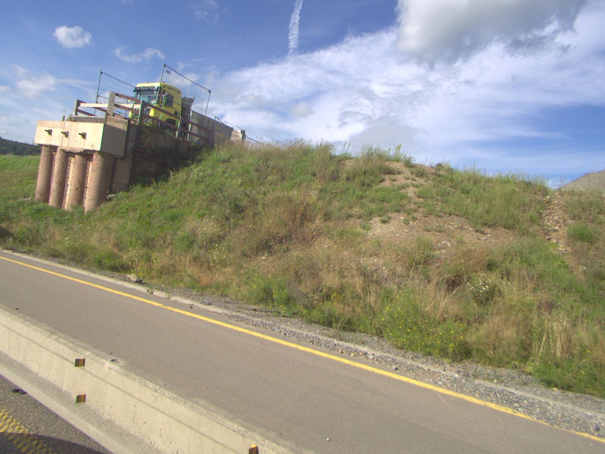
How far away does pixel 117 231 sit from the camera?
14.3 meters

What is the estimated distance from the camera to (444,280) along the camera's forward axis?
29.6 ft

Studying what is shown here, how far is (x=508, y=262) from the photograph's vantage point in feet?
34.2

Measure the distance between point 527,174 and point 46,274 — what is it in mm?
16964

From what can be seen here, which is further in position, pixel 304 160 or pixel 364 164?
pixel 304 160

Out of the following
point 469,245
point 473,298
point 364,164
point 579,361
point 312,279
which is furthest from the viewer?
point 364,164

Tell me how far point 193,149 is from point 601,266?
736 inches

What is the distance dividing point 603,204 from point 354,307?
42.3ft

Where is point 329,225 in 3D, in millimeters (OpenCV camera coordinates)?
(825, -51, 11670)

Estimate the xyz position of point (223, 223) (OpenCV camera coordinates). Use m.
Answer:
(-2.88, -0.14, 13.40)

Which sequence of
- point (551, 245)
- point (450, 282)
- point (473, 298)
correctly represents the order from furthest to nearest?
point (551, 245)
point (450, 282)
point (473, 298)

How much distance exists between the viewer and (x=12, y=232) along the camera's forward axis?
468 inches

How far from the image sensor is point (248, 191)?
13.9 m

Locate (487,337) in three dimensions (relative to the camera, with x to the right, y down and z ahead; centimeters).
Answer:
(295, 170, 610)

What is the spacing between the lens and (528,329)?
6.43 metres

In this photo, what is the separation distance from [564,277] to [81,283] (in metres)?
11.8

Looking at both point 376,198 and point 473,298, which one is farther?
point 376,198

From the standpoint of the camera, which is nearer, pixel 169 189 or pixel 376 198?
pixel 376 198

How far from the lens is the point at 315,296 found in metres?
7.23

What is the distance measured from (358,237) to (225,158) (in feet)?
36.6

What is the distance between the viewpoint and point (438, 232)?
1147cm

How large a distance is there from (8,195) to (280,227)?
1703 centimetres

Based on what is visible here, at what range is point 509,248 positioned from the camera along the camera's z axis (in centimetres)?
1067
